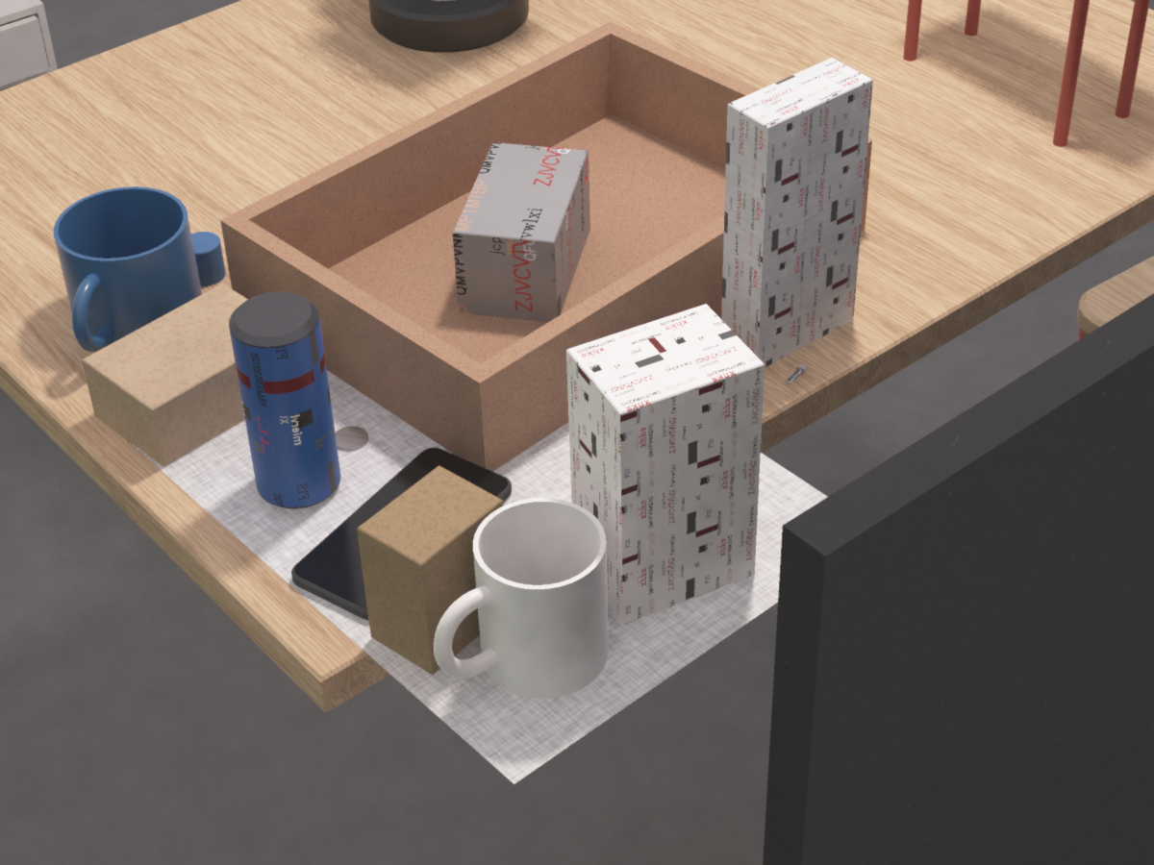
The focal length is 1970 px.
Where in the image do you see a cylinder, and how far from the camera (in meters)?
(209, 258), 1.395 meters

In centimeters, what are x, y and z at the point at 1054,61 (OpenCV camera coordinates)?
(39.5, -30.7, 162.7)

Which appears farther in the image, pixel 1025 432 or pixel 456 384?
pixel 456 384

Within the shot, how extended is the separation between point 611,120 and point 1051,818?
816 millimetres

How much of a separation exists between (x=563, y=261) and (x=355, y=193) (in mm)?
165

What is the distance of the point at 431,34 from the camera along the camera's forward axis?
1.648 m

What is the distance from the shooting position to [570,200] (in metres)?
1.358

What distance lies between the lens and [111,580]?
248.8 centimetres

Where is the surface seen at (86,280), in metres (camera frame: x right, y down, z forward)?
(-0.324, -0.101, 1.299)

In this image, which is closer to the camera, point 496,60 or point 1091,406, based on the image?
point 1091,406

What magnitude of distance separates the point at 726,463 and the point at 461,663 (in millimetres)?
184

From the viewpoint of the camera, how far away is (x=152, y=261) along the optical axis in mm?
1312

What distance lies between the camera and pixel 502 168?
4.553ft

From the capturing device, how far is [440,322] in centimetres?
136.4

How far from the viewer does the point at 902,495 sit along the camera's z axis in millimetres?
663

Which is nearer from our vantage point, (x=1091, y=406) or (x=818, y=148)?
(x=1091, y=406)

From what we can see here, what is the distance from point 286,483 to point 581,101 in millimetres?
477

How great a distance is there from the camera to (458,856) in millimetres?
2141
